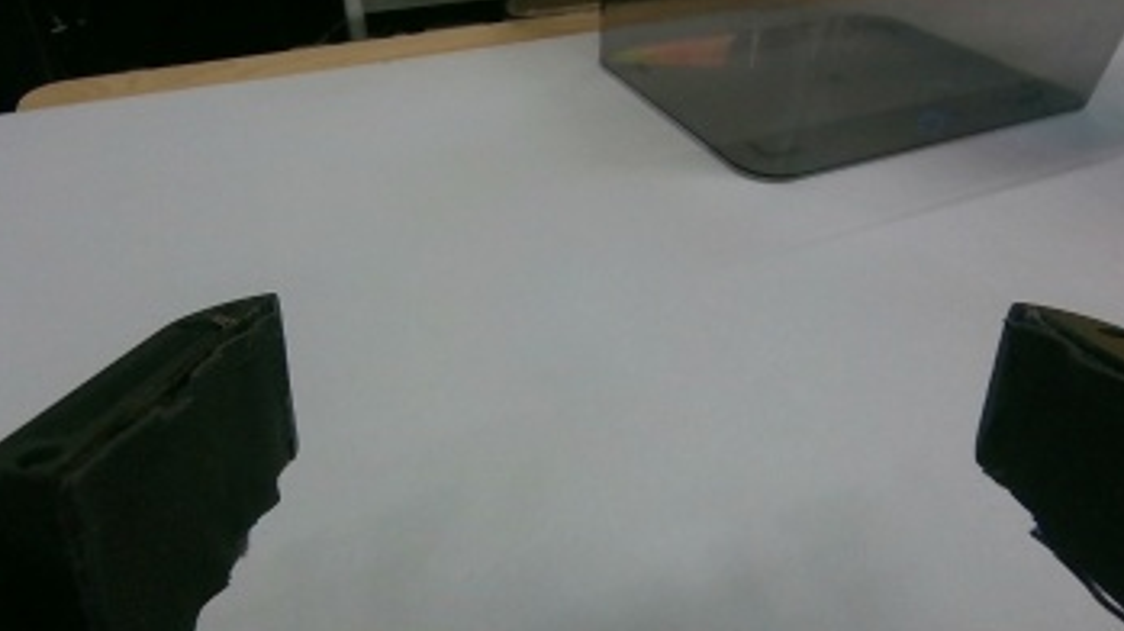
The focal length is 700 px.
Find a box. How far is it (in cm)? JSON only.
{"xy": [858, 46], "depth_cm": 27.4}
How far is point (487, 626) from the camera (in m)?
0.155
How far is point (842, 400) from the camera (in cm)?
20.7
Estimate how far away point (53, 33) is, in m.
1.337
